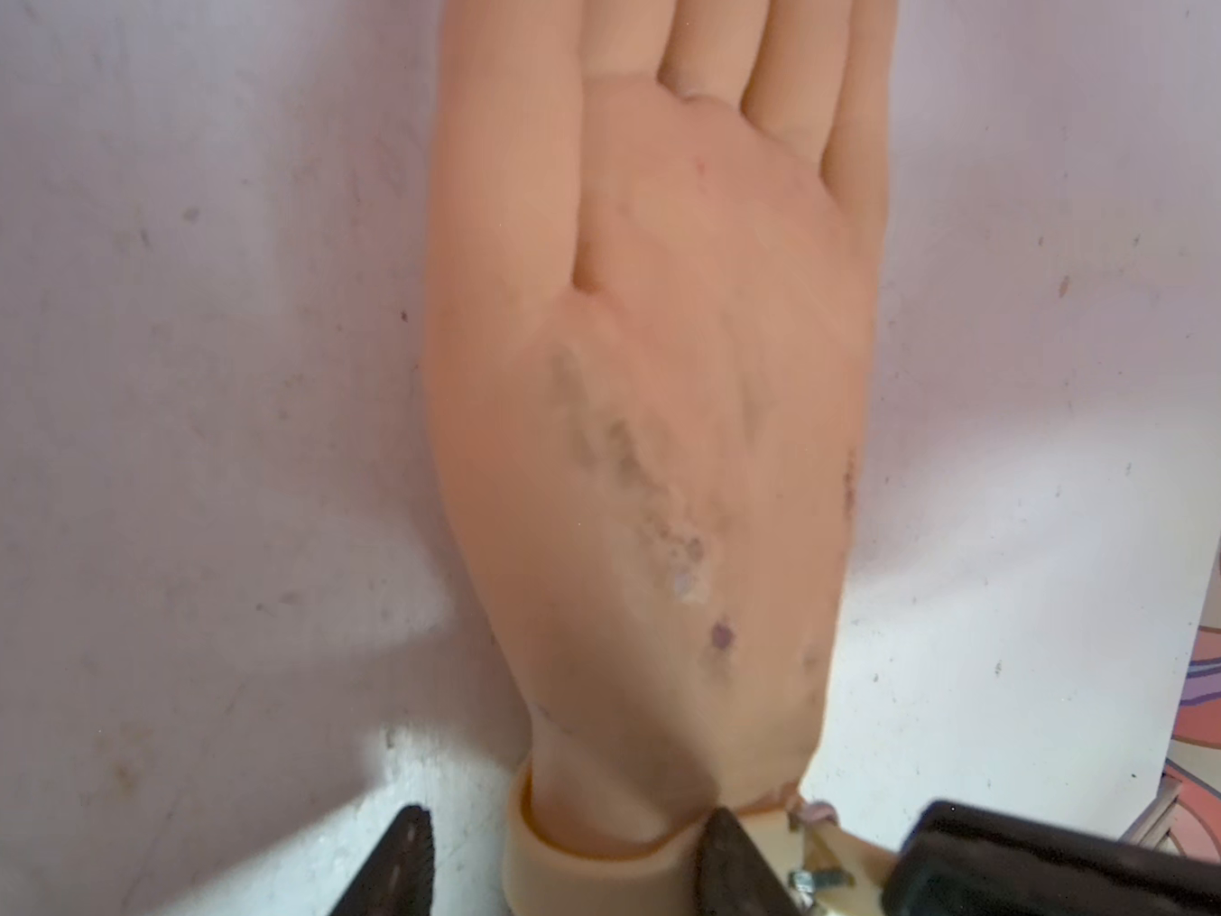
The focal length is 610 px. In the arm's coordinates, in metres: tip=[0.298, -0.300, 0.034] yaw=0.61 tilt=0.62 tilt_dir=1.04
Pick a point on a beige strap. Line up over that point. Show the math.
Beige strap: pixel (595, 895)
Spot straight below the gripper: (551, 843)
Error right in the picture ≈ 0.004 m
Error up in the picture ≈ -0.005 m
Picture right, in the arm's axes = (cos(yaw), sin(yaw)) = (cos(0.61), sin(0.61)) = (0.820, 0.573)
Picture up, in the arm's axes = (-sin(yaw), cos(yaw)) = (-0.573, 0.820)
Move = error right × picture right + error up × picture up = 0.004 × (0.820, 0.573) + (-0.005) × (-0.573, 0.820) = (0.006, -0.002) m
New position = tip + move = (0.298, -0.300) + (0.006, -0.002) = (0.304, -0.302) m
Distance to move = √(0.006² + (-0.002)²) = 0.006 m
Lined up already (within 0.02 m)? 0.006 < 0.02, so yes
